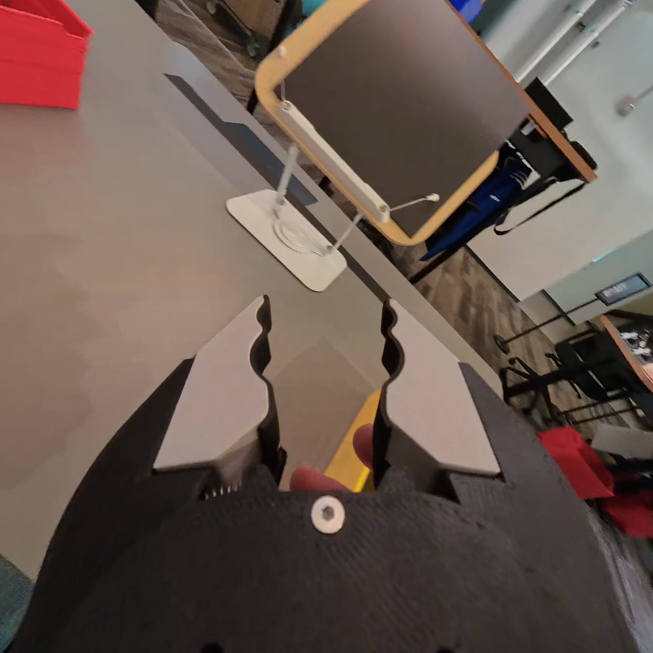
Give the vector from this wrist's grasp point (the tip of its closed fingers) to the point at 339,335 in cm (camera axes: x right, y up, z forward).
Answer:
(2.3, -3.1, 31.5)

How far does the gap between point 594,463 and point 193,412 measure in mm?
3138

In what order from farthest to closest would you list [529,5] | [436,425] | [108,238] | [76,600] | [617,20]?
[617,20], [529,5], [108,238], [436,425], [76,600]

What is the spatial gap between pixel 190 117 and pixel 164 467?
2.307ft

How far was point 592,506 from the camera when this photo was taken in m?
2.277

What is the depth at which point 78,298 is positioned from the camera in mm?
269

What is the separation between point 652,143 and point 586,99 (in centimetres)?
87.1

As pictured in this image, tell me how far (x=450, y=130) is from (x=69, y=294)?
535mm

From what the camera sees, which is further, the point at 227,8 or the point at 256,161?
the point at 227,8

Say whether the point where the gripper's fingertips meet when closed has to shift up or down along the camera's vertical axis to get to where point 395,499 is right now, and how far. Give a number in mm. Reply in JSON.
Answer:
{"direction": "down", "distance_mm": 47}

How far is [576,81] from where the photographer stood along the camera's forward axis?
3048 mm

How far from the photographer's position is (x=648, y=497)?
7.383 feet

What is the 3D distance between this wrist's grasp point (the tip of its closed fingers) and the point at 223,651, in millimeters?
130

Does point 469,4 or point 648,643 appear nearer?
point 469,4

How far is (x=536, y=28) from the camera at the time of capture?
2.942 meters

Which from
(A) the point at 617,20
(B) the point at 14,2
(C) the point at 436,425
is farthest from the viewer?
(A) the point at 617,20

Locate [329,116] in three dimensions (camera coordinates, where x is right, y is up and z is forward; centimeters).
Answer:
(0.4, 30.0, 39.1)

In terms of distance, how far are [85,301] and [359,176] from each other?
14.50 inches

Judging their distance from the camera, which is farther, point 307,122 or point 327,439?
point 307,122

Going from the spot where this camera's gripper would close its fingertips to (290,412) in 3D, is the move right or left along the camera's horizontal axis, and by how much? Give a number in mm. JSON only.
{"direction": "left", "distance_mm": 45}

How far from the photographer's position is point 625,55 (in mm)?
2833

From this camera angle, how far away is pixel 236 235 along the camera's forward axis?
1.477 feet

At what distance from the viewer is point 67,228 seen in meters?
0.299

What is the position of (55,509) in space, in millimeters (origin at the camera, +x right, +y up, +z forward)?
(-192, -129, 194)

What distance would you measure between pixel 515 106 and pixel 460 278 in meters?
3.242

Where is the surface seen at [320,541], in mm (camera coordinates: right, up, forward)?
(-1, -36, 46)

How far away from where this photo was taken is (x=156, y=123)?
476 millimetres
